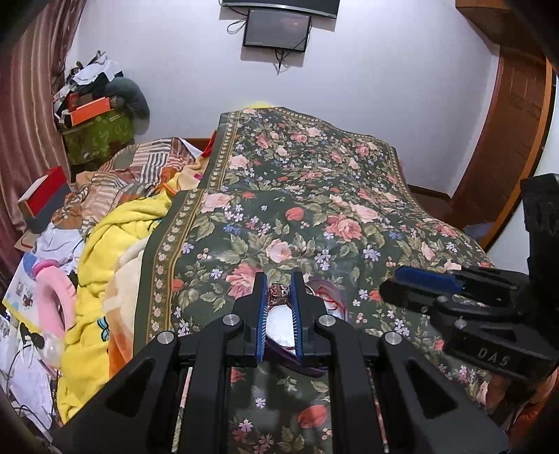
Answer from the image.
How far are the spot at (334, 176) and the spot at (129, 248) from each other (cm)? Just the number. 47.4
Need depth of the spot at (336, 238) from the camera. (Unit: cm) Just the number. 29.9
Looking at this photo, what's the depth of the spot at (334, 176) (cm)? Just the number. 52.3
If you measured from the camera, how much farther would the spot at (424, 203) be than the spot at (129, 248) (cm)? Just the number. 153.8
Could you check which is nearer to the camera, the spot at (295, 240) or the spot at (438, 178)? spot at (295, 240)
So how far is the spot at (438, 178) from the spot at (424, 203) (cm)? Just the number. 36.4
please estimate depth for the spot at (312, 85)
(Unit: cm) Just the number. 125.4
